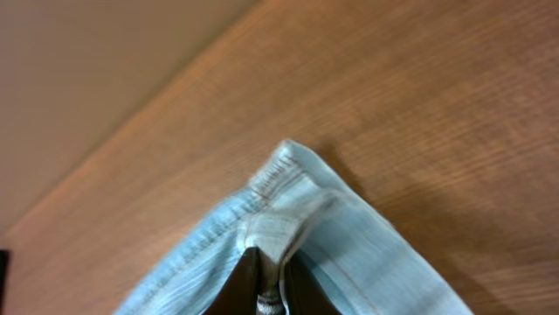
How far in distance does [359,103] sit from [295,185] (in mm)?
54

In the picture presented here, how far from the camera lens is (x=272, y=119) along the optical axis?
0.178m

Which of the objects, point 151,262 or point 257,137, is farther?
point 151,262

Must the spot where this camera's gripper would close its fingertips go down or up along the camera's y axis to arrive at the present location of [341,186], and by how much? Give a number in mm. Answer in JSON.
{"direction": "up", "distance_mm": 20}

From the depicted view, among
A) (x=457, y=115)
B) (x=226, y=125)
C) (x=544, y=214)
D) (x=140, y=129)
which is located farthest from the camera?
(x=140, y=129)

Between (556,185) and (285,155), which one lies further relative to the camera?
(285,155)

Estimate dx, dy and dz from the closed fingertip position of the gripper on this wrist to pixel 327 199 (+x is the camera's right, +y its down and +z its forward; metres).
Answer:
(0.025, -0.014, 0.044)

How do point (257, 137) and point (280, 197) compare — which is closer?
point (280, 197)

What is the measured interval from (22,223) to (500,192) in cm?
54.9

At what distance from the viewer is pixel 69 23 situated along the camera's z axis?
0.196 m

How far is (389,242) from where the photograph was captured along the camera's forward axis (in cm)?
11.9

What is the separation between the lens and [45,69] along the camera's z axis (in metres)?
0.222

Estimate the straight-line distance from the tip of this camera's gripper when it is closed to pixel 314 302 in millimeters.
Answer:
37

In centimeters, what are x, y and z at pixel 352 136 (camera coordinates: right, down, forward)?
(3.8, -1.0, 14.3)

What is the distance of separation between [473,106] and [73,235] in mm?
364

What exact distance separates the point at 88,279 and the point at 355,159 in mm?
264

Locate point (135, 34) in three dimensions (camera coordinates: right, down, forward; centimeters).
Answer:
(-10.8, -9.3, 21.5)

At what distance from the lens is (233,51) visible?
22.1cm

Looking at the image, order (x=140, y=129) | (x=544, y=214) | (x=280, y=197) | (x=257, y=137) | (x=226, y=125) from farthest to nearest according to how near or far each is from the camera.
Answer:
(x=140, y=129), (x=226, y=125), (x=257, y=137), (x=280, y=197), (x=544, y=214)

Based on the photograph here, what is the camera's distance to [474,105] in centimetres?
11.5

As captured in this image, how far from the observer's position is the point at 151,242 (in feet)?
0.709

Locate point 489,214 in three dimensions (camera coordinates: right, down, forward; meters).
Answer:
(0.078, 0.021, 0.103)

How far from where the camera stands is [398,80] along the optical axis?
0.137m

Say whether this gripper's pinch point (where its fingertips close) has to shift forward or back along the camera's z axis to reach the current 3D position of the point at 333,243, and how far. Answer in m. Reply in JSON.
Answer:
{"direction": "forward", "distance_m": 0.039}

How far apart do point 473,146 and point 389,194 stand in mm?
38

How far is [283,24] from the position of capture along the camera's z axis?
0.645 ft

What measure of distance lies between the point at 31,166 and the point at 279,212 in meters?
0.334
